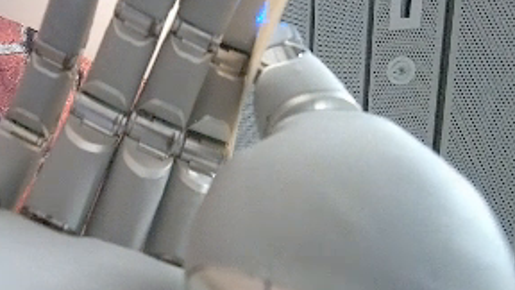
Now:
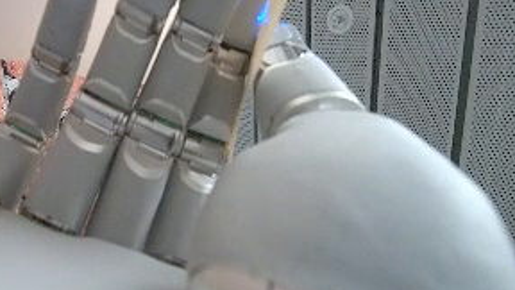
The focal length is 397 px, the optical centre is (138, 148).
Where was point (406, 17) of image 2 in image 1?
[474, 58]
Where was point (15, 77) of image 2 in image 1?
hidden
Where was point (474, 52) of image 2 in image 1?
out of view
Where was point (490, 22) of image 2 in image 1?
out of view
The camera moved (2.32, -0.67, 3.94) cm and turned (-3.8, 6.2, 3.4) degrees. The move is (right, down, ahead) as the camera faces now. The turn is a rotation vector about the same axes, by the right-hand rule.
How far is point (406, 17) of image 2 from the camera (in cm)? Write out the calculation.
Same point in image 1: (474, 58)
Lens distortion: small, but non-square pixels can throw off triangulation
Estimated depth ≈ 99.7 cm
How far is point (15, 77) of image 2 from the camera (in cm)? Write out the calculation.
Same point in image 1: hidden, so can't triangulate
Estimated depth ≈ 55.7 cm
